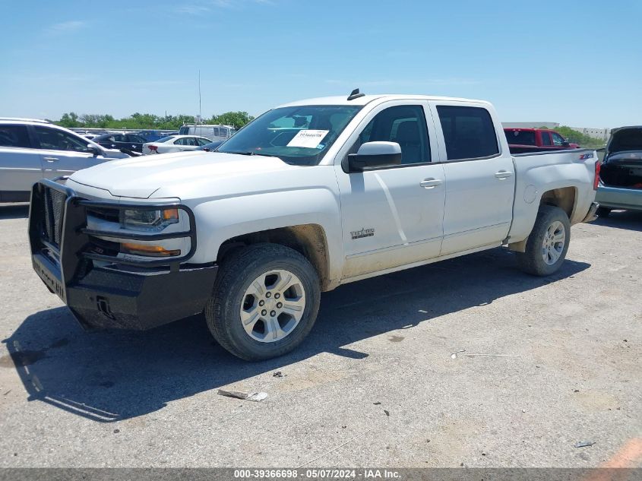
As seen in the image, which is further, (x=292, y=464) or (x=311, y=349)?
(x=311, y=349)

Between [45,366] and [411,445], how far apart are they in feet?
8.56

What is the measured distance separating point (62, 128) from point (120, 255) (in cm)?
826

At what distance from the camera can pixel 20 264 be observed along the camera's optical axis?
6.68m

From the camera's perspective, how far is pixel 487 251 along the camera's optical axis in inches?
312

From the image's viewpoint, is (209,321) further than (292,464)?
Yes

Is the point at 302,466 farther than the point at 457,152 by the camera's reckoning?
No

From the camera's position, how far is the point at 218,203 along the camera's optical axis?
3705 millimetres

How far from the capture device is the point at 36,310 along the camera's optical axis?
5.12m

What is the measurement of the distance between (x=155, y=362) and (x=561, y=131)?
43.2 metres

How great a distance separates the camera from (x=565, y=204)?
6.89 meters

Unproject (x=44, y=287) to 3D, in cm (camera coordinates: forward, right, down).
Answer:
(573, -279, 48)

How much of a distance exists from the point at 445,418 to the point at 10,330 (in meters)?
3.53

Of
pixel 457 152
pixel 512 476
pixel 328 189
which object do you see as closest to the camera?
pixel 512 476

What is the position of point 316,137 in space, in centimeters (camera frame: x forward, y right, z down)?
(463, -4, -84)

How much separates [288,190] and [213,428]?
5.57 ft

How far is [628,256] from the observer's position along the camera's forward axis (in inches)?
313

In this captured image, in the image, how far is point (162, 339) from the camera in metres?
4.56

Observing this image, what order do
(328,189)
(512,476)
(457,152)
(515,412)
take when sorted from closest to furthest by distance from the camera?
(512,476)
(515,412)
(328,189)
(457,152)

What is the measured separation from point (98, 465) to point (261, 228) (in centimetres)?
176

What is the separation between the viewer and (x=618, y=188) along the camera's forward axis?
10.4m

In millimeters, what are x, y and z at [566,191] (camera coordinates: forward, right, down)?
(6785, 2934, -581)

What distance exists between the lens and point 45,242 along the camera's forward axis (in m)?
4.27
